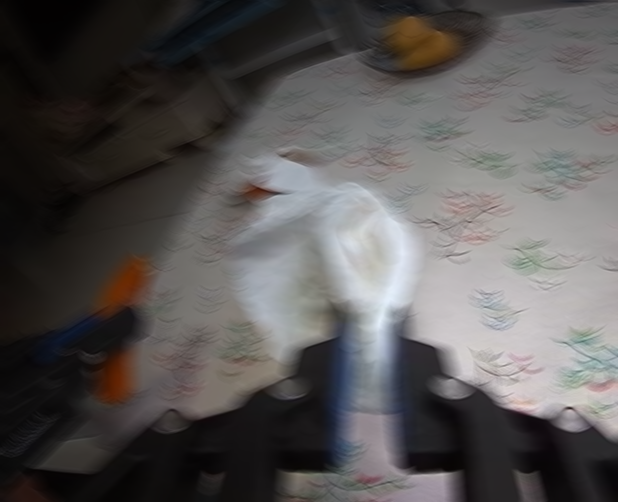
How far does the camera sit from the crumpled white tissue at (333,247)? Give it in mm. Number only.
117
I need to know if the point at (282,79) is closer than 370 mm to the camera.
no
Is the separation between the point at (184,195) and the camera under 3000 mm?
yes
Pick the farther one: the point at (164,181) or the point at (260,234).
point at (164,181)
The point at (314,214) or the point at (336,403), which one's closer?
point at (336,403)
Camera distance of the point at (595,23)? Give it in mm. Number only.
259
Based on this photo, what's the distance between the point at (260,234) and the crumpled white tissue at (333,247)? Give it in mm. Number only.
39
